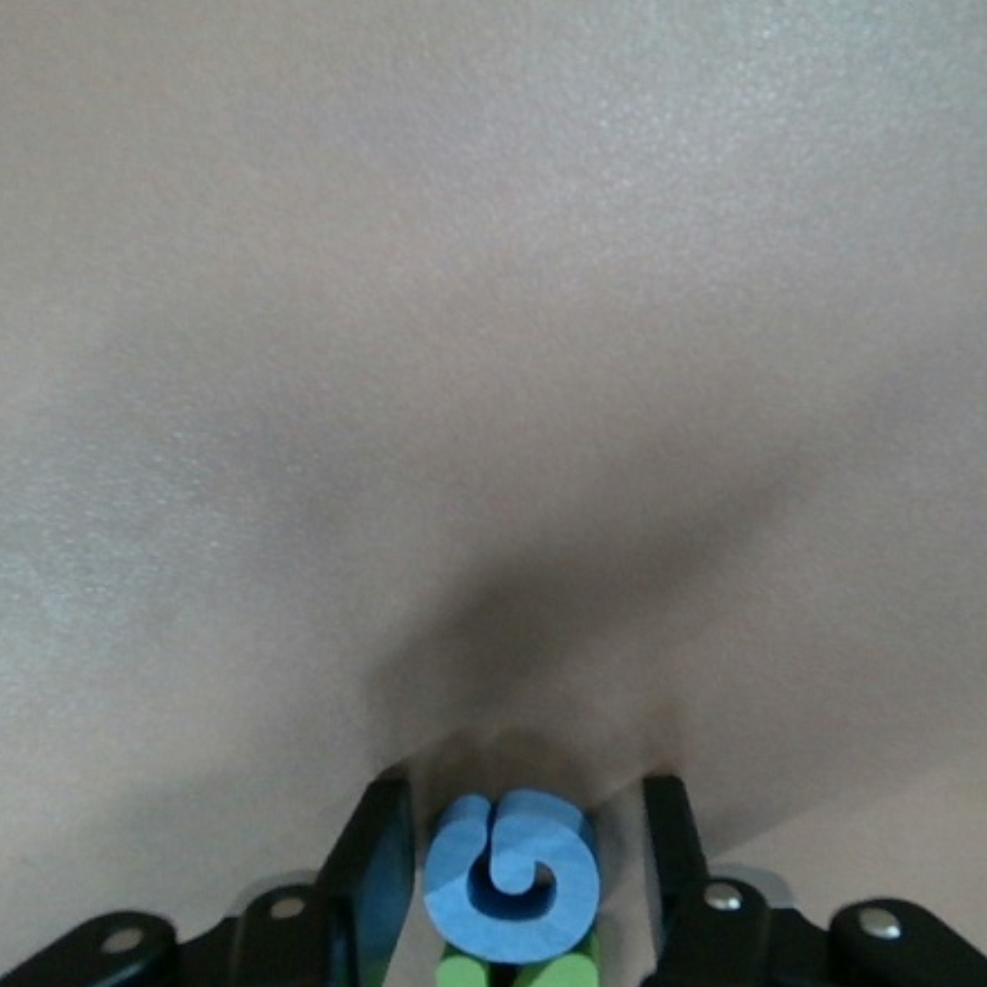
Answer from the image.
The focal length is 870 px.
width of the blue curled letter in scene (cm) ... 3
